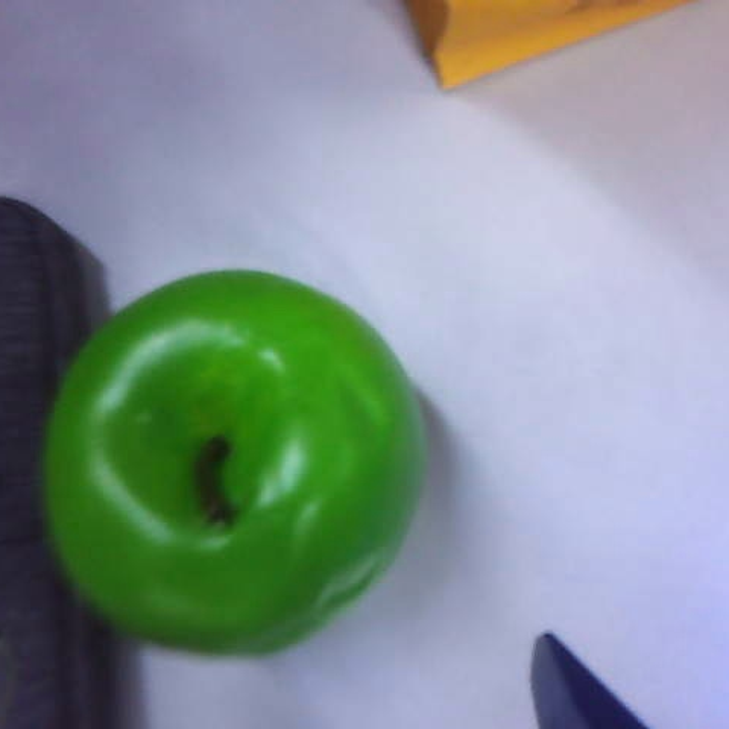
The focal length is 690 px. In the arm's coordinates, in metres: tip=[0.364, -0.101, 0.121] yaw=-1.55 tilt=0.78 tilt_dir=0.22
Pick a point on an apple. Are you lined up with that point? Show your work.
Apple: pixel (236, 454)
Spot straight below the gripper: (316, 619)
Error right in the picture ~ -0.013 m
Error up in the picture ~ 0.028 m
Picture right, in the arm's axes = (cos(yaw), sin(yaw)) = (cos(-1.55), sin(-1.55)) = (0.021, -1.000)
Picture up, in the arm's axes = (-sin(yaw), cos(yaw)) = (1.000, 0.021)
Move = error right * picture right + error up * picture up = -0.013 * (0.021, -1.000) + 0.028 * (1.000, 0.021) = (0.028, 0.014) m
Target = tip + move = (0.364, -0.101) + (0.028, 0.014) = (0.392, -0.087) m
Distance to move = sqrt(0.028**2 + 0.014**2) = 0.031 m
Lined up (within 0.02 m)? 0.031 >= 0.02, so no
